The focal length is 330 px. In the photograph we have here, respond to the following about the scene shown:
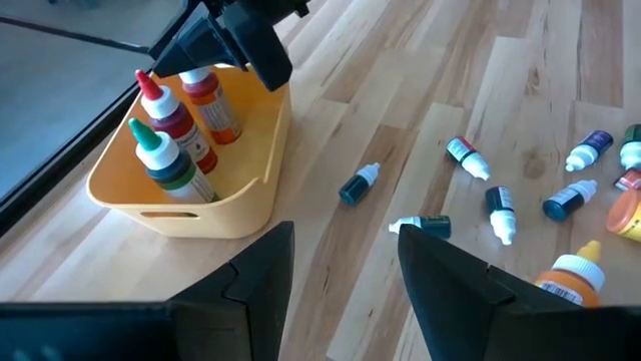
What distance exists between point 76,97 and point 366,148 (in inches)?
96.52

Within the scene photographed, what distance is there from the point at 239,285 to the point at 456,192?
0.892ft

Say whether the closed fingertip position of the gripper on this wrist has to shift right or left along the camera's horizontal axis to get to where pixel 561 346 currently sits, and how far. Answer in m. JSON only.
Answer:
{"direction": "right", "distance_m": 0.024}

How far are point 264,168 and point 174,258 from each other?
0.121 m

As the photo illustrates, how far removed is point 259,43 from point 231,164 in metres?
0.155

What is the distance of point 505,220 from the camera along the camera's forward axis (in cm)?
25.8

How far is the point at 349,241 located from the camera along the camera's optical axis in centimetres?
28.5

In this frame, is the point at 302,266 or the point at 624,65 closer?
the point at 302,266

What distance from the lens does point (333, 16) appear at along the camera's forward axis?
19.80 inches

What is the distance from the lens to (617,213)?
247 mm

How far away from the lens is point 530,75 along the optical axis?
14.56 inches

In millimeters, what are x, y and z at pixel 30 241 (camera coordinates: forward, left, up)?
(330, 301, -58)

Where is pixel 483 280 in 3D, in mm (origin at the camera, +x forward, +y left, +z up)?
(68, -34, -20)

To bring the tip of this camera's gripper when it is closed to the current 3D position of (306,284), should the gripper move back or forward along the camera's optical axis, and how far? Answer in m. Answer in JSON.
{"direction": "forward", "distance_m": 0.158}

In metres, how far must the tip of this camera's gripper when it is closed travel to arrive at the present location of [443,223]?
0.179

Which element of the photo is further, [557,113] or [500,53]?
[500,53]

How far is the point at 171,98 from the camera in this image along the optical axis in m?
0.282

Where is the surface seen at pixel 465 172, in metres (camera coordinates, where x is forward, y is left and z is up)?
(0.308, -0.135, 0.011)

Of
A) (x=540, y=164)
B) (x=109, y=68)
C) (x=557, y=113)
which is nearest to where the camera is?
(x=540, y=164)

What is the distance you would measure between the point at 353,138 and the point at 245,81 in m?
0.143

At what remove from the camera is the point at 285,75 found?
0.827 feet

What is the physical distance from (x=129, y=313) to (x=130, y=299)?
29.9 centimetres

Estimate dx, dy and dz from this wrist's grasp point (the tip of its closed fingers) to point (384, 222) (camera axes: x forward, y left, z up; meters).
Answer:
(0.181, -0.045, -0.014)

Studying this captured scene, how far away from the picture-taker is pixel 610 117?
0.320m

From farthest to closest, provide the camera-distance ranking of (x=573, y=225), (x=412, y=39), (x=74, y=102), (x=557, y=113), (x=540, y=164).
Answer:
(x=74, y=102)
(x=412, y=39)
(x=557, y=113)
(x=540, y=164)
(x=573, y=225)

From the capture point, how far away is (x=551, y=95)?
347mm

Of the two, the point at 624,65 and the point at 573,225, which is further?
the point at 624,65
